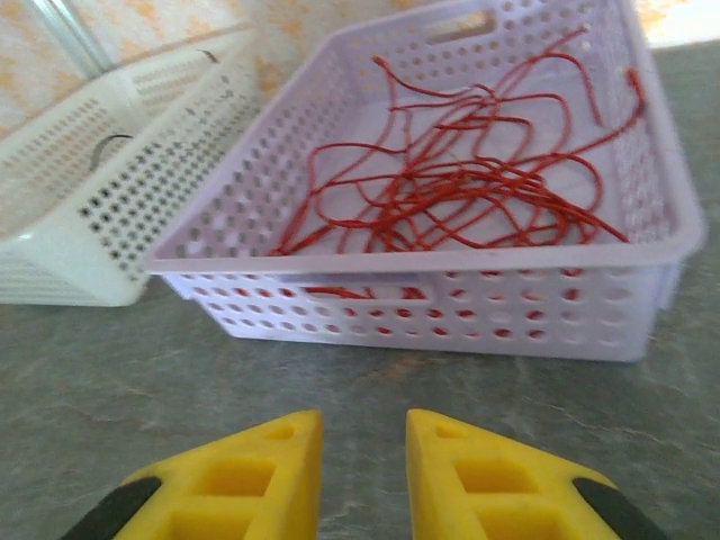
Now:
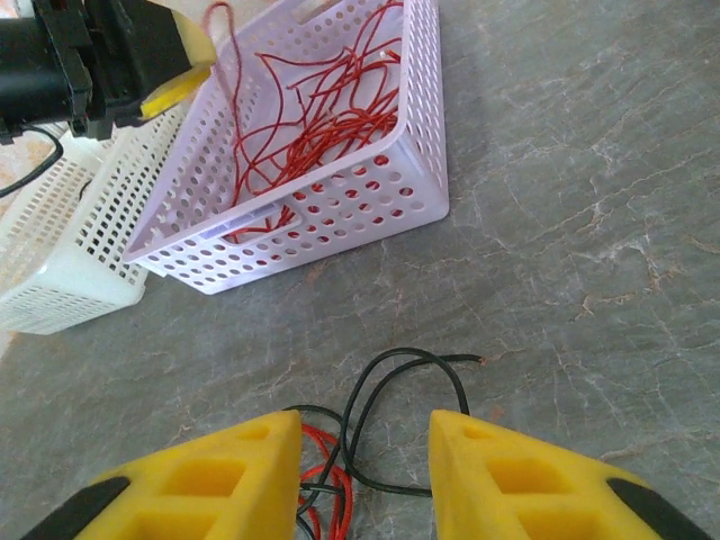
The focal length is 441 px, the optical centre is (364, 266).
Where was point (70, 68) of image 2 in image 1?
moved
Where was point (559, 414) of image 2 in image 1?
out of view
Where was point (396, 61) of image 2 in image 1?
[546, 122]
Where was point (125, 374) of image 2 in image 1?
[83, 403]
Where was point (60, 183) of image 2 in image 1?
[79, 127]
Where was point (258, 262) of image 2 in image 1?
[328, 326]
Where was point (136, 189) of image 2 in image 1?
[175, 166]
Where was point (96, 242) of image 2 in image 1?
[104, 218]
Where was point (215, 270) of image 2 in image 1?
[261, 315]
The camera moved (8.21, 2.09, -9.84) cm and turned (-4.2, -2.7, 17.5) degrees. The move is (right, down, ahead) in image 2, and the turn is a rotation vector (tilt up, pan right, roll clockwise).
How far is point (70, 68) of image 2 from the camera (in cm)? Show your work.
In image 1: it moved, so can't triangulate
Estimated depth ≈ 22.8 cm
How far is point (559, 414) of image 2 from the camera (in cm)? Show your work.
In image 1: out of view, so can't triangulate
Estimated depth ≈ 19.5 cm
